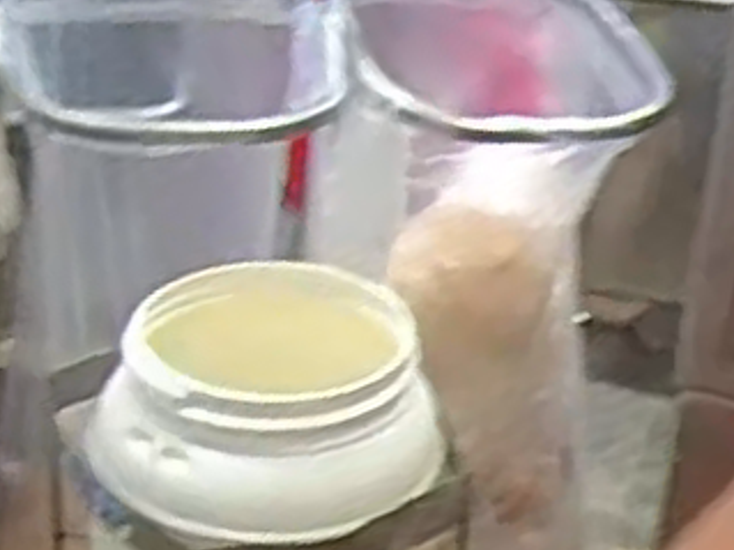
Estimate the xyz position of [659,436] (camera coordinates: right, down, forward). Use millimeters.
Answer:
(443, 244, 2233)

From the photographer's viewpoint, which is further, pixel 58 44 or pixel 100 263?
pixel 100 263

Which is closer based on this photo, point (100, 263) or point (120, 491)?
point (120, 491)

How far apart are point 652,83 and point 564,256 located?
7.69 inches

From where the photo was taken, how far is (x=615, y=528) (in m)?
2.134

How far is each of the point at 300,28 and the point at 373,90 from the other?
0.147m

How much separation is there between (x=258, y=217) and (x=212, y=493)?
0.587 meters

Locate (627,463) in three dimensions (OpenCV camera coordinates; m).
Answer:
(0.386, 0.280, 2.186)

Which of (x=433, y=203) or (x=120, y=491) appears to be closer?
(x=120, y=491)

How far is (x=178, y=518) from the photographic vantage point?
3.398 feet

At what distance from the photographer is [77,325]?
161.2 centimetres

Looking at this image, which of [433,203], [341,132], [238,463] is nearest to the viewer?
[238,463]

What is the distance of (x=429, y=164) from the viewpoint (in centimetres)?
138.7

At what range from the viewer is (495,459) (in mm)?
1561

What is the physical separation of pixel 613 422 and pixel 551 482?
62.7 centimetres

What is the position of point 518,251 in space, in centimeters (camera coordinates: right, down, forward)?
(15.5, -2.4, 149.6)

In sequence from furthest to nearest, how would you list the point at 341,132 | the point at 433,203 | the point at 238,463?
the point at 433,203 > the point at 341,132 > the point at 238,463

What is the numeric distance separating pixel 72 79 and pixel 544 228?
18.86 inches

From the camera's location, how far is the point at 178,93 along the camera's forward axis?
1.491 m

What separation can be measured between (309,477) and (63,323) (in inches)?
25.56

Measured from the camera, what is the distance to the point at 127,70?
1444mm

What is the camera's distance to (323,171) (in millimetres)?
1328

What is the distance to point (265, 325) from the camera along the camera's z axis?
1227 mm
